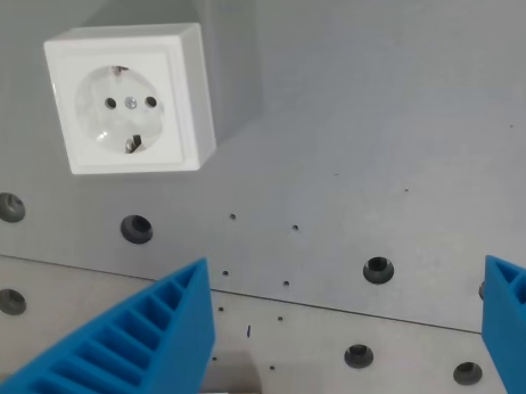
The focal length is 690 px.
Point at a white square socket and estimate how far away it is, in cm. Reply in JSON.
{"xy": [130, 83], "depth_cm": 32.1}
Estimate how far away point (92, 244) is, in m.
0.398
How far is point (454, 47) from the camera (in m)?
0.349
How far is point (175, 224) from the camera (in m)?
0.393
